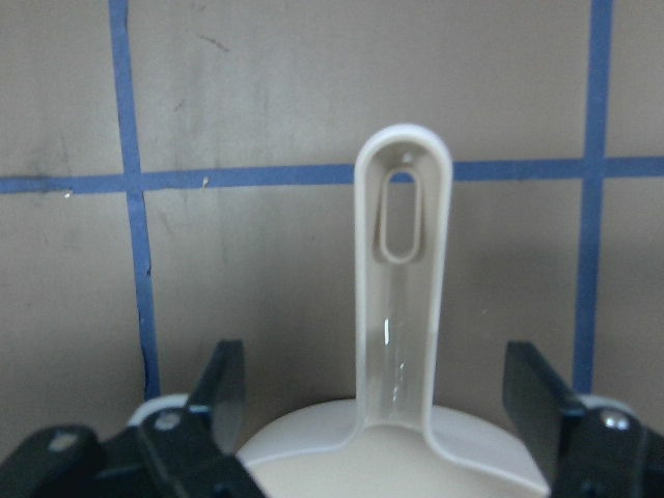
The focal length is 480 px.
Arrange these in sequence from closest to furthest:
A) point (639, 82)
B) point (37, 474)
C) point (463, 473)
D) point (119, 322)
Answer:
point (37, 474) < point (639, 82) < point (463, 473) < point (119, 322)

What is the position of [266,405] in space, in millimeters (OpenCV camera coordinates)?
(-39, 87, 266)

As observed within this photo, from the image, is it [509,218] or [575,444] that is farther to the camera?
[509,218]

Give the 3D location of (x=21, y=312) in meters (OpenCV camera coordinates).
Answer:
(-0.186, 0.038, 0.282)

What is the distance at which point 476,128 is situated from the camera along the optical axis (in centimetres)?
23.7

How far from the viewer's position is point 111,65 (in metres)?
0.258

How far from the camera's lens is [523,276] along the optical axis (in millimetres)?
241

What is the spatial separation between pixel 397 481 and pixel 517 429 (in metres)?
0.141

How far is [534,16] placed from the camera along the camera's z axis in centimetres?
22.8

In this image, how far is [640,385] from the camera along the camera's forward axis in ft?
0.782

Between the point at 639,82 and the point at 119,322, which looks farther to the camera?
the point at 119,322

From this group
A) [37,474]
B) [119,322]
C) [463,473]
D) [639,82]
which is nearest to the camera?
[37,474]

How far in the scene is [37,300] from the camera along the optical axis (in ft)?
0.915

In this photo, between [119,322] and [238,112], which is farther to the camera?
[119,322]

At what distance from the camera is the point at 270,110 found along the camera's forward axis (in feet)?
0.819

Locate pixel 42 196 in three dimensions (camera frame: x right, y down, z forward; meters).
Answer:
(-0.167, -0.029, 0.272)

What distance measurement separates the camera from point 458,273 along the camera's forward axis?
24.5 centimetres

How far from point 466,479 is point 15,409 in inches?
10.44

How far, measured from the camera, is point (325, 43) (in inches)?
9.54

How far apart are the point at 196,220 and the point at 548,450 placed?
0.204m

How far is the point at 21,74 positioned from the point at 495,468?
32.5 centimetres

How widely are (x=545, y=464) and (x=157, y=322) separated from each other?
8.50 inches

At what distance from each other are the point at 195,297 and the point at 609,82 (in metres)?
0.236
